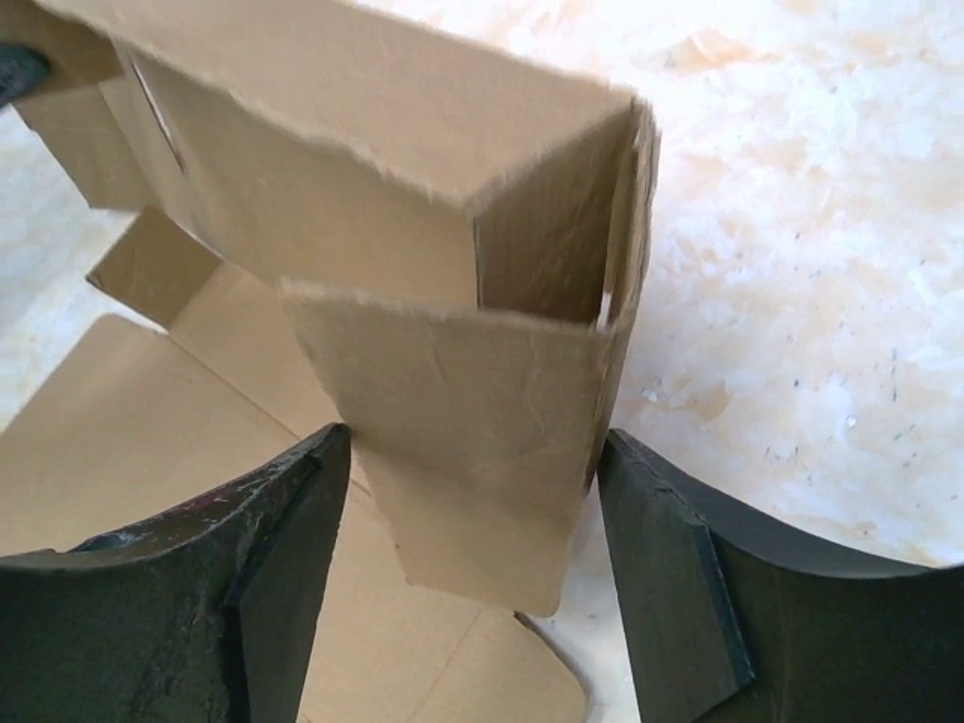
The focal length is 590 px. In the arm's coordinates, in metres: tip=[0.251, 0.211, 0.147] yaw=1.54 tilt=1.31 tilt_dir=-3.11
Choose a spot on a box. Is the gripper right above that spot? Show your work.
Box: pixel (440, 196)
Going straight down, the gripper lands at: (467, 446)
Error right in the picture ≈ 0.011 m (measured in the arm's xy plane; from this camera angle, the point appears left of the landing spot)
Error up in the picture ≈ 0.025 m
Picture right, in the arm's axes = (cos(yaw), sin(yaw)) = (cos(1.54), sin(1.54)) = (0.031, 1.000)
Picture up, in the arm's axes = (-sin(yaw), cos(yaw)) = (-1.000, 0.031)
Move = error right × picture right + error up × picture up = 0.011 × (0.031, 1.000) + 0.025 × (-1.000, 0.031) = (-0.025, 0.012) m
New position = tip + move = (0.251, 0.211) + (-0.025, 0.012) = (0.226, 0.223) m
Length of the move = √((-0.025)² + 0.012²) = 0.028 m
Lined up (within 0.02 m)? 0.028 ≥ 0.02, so no
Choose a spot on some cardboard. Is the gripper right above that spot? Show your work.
Cardboard: pixel (148, 417)
Going straight down, the gripper lands at: (467, 446)
Error right in the picture ≈ -0.225 m
Error up in the picture ≈ 0.071 m
Picture right, in the arm's axes = (cos(yaw), sin(yaw)) = (cos(1.54), sin(1.54)) = (0.031, 1.000)
Picture up, in the arm's axes = (-sin(yaw), cos(yaw)) = (-1.000, 0.031)
Move = error right × picture right + error up × picture up = -0.225 × (0.031, 1.000) + 0.071 × (-1.000, 0.031) = (-0.078, -0.223) m
New position = tip + move = (0.251, 0.211) + (-0.078, -0.223) = (0.173, -0.012) m
Length of the move = √((-0.078)² + (-0.223)²) = 0.236 m
Lined up (within 0.02 m)? 0.236 ≥ 0.02, so no
